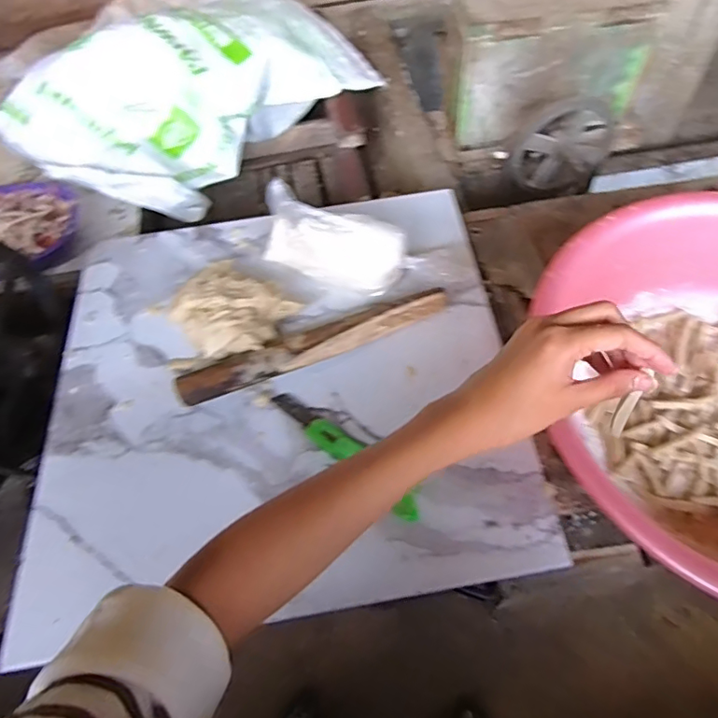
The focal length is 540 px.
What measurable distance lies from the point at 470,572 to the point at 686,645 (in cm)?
99.4

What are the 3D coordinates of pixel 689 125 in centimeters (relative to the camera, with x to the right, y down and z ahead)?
(129.9, -91.8, 198.2)

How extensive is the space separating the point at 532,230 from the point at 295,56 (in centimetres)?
64.9

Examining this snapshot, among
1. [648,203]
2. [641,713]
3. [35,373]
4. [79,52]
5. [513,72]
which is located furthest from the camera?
[641,713]

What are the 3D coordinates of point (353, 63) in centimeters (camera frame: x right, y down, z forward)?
(-1.2, -65.0, 115.0)

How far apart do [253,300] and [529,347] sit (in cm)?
36.7

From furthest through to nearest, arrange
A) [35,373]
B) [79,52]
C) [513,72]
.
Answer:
[79,52] > [513,72] > [35,373]

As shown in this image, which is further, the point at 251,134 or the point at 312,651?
the point at 312,651

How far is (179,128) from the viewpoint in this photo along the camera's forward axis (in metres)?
1.07

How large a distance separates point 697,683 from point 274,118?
4.826 feet

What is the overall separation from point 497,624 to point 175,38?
1393 mm

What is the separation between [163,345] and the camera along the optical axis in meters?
0.64

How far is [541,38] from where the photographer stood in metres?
0.86

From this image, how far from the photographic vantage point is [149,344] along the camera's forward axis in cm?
64.4

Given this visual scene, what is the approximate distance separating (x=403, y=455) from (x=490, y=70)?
823 millimetres

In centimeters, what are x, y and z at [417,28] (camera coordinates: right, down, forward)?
(17.0, -95.1, 148.7)

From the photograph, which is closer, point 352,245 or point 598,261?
point 598,261

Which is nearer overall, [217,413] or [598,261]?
[598,261]

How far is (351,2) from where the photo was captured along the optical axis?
4.775ft

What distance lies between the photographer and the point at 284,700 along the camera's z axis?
1.21m

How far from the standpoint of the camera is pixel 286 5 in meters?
1.15

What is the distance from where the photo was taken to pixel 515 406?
30.7 centimetres

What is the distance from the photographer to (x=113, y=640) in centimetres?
29.2
